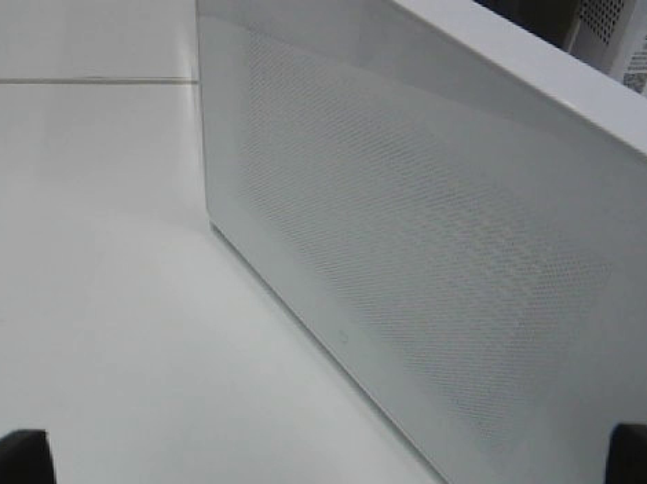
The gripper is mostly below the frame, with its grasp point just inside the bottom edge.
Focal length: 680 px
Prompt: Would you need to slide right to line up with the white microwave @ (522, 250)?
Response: Yes.

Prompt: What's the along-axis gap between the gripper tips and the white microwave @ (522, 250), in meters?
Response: 0.155

